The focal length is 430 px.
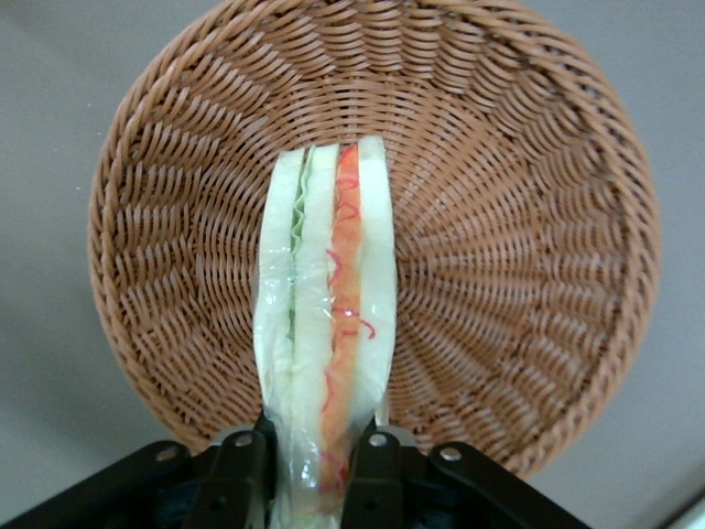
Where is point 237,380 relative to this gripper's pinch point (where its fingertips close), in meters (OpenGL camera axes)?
(-0.066, -0.021, -0.118)

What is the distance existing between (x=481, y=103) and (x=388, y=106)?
0.166 feet

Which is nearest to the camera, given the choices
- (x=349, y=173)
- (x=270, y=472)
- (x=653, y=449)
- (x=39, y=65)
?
(x=270, y=472)

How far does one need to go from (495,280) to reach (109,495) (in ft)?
0.718

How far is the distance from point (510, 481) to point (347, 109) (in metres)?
0.204

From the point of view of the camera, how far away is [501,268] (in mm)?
255

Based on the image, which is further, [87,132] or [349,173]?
[87,132]

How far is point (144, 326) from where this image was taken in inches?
9.86

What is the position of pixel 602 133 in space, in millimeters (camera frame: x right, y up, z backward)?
(111, 61, -191)

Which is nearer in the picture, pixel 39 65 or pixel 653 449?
pixel 39 65

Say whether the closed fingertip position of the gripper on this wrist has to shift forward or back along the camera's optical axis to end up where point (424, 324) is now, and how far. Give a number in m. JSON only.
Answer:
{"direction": "forward", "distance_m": 0.106}

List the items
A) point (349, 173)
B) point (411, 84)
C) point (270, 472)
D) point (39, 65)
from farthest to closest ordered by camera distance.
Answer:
point (39, 65) > point (411, 84) > point (349, 173) > point (270, 472)

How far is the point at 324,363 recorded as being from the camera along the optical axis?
137mm

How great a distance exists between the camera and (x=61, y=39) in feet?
0.833

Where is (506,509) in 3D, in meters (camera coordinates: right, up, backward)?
(0.032, -0.050, -0.089)

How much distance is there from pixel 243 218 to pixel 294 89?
80 millimetres

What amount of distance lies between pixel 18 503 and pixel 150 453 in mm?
354

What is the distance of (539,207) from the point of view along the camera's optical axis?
9.75 inches

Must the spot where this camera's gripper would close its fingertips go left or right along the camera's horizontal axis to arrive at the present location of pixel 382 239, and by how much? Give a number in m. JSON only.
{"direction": "right", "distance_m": 0.022}

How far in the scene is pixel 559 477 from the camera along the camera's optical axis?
0.305 meters

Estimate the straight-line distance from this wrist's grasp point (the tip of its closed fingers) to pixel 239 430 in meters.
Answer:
0.046

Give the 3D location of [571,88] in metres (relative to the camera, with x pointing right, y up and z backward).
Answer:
(0.095, 0.080, -0.187)

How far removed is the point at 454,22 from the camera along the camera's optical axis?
0.192m

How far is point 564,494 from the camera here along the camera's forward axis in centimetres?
30.8

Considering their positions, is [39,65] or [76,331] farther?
[76,331]

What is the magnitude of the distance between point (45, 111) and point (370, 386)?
0.895 ft

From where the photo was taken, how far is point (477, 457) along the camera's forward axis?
108 millimetres
